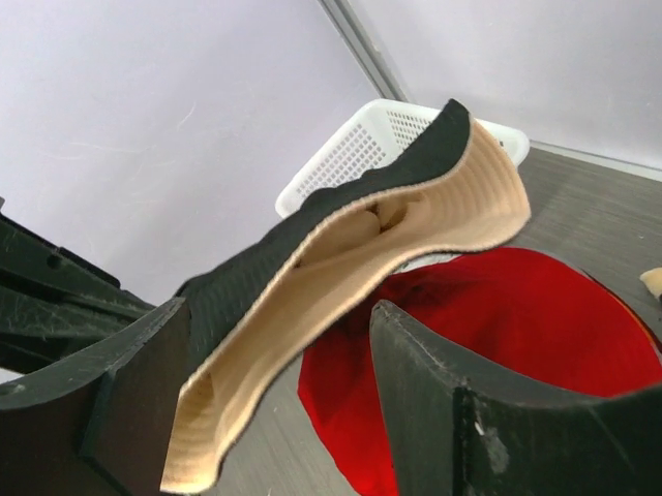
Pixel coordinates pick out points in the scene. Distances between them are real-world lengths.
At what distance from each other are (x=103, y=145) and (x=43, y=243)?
1.736 feet

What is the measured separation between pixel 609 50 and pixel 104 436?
570 mm

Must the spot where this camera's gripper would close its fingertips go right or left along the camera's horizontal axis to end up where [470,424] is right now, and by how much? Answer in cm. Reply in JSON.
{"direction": "right", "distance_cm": 4.0}

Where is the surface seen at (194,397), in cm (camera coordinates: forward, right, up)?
(16.9, -5.3, -5.8)

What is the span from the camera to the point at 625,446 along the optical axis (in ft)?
0.149

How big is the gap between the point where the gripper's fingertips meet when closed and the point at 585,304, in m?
0.241

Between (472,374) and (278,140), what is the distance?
0.783 m

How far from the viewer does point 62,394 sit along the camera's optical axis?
0.213 feet

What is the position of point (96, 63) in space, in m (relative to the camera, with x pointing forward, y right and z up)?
(0.631, -0.348, 0.275)

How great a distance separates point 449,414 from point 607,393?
241 mm

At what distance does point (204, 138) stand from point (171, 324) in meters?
0.692

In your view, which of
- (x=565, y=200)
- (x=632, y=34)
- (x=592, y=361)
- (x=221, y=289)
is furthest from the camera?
(x=565, y=200)

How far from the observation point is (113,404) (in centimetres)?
8.0

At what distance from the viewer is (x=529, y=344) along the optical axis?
27.8 centimetres

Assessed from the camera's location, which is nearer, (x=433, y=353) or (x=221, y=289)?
(x=433, y=353)

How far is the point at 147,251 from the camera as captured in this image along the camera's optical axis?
785mm

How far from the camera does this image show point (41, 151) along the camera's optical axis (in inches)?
25.16

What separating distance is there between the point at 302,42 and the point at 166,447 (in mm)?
775

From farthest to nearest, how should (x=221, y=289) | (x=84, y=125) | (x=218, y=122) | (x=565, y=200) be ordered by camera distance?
(x=218, y=122)
(x=84, y=125)
(x=565, y=200)
(x=221, y=289)

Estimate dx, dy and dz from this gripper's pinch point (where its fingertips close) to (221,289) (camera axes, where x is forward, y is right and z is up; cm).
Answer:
(3.5, -2.8, 0.2)

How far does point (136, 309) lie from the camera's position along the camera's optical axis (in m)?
0.222

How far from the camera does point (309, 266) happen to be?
181 mm

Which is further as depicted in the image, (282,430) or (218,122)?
(218,122)

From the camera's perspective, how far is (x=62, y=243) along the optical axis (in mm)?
706

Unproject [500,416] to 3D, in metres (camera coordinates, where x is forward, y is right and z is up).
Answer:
(0.062, 0.023, -0.023)

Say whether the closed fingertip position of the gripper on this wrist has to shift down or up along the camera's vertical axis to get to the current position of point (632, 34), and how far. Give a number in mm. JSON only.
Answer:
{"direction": "up", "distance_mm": 222}

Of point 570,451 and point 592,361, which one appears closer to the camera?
point 570,451
